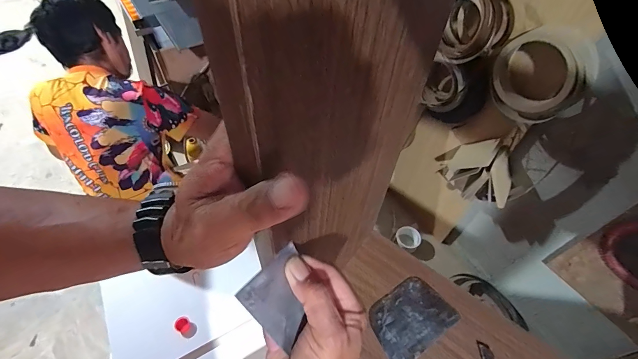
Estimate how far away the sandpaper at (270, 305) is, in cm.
25.7
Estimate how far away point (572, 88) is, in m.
0.775
